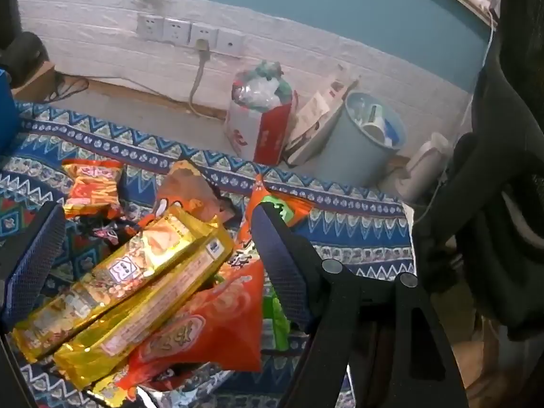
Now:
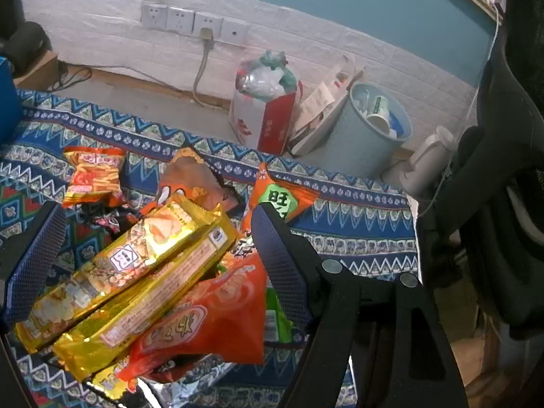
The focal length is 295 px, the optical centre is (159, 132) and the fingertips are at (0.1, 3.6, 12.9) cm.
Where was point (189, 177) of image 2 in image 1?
[186, 189]
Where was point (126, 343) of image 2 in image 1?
[126, 352]
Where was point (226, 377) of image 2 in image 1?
[224, 384]
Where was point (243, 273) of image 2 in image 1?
[240, 283]
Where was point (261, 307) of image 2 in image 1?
[258, 316]
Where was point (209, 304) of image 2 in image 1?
[206, 314]
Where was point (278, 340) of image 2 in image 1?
[275, 348]
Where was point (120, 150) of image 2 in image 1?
[118, 162]
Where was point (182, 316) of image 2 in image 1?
[181, 326]
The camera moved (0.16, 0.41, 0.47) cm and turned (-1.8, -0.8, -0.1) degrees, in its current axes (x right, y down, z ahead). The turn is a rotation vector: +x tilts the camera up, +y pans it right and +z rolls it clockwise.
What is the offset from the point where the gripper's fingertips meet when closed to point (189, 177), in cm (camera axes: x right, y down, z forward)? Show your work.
Same point in image 1: (186, 189)
Lens distortion: small
With the camera's turn undone = (186, 189) rotated by (1.8, 0.8, 0.1) degrees = (190, 180)
Parallax in y = 180 - 177 = 3 px, too small to triangulate
Depth ≈ 30.8 cm
Right of the camera = (x - centre x) * depth / focal length = (189 - 159) * 30.8 / 295 = 3.1 cm
Down from the camera = (y - centre y) * depth / focal length = (177 - 132) * 30.8 / 295 = 4.7 cm
From the fingertips = (right, down, depth) - fingertips = (3.1, 4.7, 30.8) - (0.1, 3.6, 12.9) = (3.0, 1.1, 17.9) cm
Between the fingers? no
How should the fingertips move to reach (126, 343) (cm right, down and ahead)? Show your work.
Same point in image 1: (126, 352)
Lens distortion: too large to triangulate
Depth ≈ 19.8 cm
Right of the camera ≈ -2.7 cm
Down from the camera ≈ 17.6 cm
From the fingertips = (right, down, depth) - fingertips = (-2.7, 17.6, 19.8) - (0.1, 3.6, 12.9) = (-2.8, 14.0, 6.9) cm
Between the fingers? no
